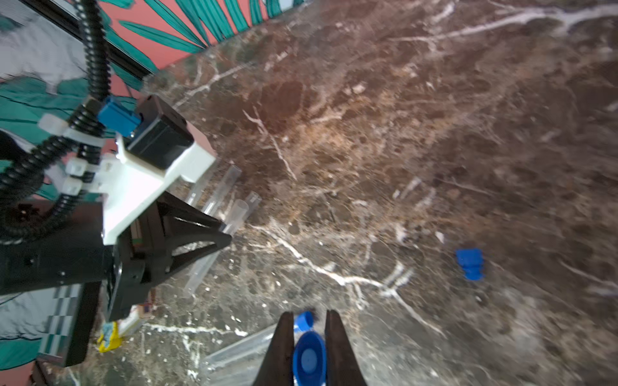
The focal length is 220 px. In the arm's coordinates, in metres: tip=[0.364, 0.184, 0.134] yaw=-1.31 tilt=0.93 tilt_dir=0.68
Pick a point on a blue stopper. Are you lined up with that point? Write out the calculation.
Blue stopper: at (309, 359)
Going straight down, the gripper lands at: (371, 303)
Gap right in the image ≈ 0.009 m, ignoring height (the point only appears left of the landing spot because of the viewpoint)
Gap up in the image ≈ -0.009 m
Image right, in the arm's axes = (cos(yaw), sin(yaw)) = (cos(-1.31), sin(-1.31)) = (0.258, -0.966)
Image up, in the arm's axes = (-sin(yaw), cos(yaw)) = (0.966, 0.258)
Move = gap right · image right + gap up · image up = 0.009 · (0.258, -0.966) + (-0.009) · (0.966, 0.258) = (-0.006, -0.011) m
Goal = tip + move = (0.364, 0.184) + (-0.006, -0.011) = (0.358, 0.173) m
Length of the move = √((-0.006)² + (-0.011)²) = 0.013 m
Lined up (within 0.02 m)? 0.013 < 0.02, so yes
